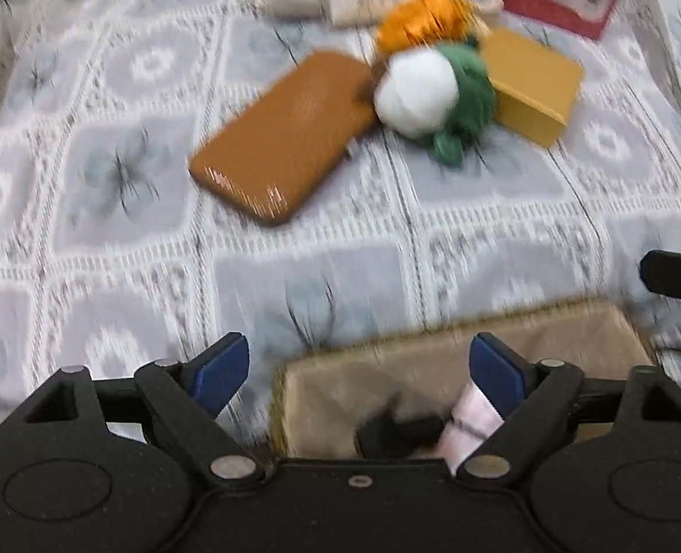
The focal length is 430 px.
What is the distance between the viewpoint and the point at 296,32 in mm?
338

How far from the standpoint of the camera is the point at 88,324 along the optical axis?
22.5 cm

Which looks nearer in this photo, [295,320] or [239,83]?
[295,320]

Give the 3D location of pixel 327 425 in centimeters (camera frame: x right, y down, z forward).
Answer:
(-0.9, 9.2, 25.5)

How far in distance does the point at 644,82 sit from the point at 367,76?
301 millimetres

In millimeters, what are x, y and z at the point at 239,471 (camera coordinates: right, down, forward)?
(-16, 31, 61)

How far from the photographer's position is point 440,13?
253 mm

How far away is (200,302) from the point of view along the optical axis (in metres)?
0.228

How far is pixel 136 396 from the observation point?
0.090m

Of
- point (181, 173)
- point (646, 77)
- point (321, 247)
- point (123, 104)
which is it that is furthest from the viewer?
point (646, 77)

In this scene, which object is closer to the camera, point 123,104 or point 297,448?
point 297,448

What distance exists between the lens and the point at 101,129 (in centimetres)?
27.9

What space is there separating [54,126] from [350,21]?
0.877 ft

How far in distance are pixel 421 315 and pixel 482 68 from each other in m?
0.170

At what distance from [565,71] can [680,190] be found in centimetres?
13.6

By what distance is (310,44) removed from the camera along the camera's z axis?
0.328 metres

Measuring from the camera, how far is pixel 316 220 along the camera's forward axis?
249mm

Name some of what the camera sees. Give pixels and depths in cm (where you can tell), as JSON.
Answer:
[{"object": "yellow box", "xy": [532, 89], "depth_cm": 26.4}, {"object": "pink-white cloth", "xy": [468, 423], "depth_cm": 24.8}, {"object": "beige fabric bin", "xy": [416, 375], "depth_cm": 25.2}, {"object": "patterned lace cloth", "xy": [301, 279]}, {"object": "flat brown case", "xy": [283, 135], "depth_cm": 25.7}]
